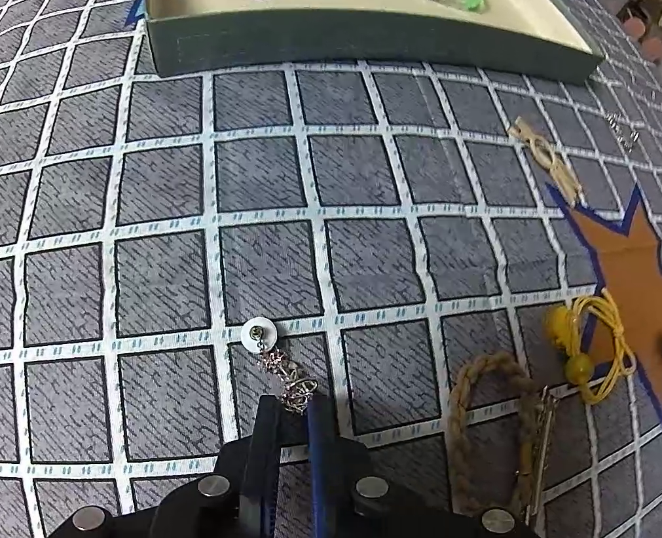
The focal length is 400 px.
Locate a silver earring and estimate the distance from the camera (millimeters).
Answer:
[285,371], 133 millimeters

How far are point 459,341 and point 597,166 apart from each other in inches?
6.52

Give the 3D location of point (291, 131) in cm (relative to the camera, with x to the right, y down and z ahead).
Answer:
(-1.6, -6.0, 16.7)

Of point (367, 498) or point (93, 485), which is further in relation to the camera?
point (93, 485)

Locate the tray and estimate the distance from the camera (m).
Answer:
(357, 46), 0.183 m

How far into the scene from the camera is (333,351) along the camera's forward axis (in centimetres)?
13.8

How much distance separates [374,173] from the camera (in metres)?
0.168

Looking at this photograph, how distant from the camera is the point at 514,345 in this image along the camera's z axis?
0.504 feet

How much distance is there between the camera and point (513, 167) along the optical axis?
189mm

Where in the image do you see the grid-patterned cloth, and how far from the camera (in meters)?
(62, 276), 0.126 meters

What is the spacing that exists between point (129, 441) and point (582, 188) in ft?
0.828

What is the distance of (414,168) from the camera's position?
17.3cm

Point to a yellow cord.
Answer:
[586, 348]

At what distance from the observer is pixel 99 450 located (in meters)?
0.109

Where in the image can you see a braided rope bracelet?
(491, 420)

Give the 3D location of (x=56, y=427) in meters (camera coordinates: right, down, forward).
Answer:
(-0.095, 0.054, 0.108)

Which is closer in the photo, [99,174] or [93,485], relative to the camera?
[93,485]

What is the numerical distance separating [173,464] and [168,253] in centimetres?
7.4

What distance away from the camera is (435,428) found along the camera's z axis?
0.446 feet

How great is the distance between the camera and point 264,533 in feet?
0.211

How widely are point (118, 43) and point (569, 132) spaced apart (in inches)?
10.56

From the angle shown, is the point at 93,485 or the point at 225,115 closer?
the point at 93,485
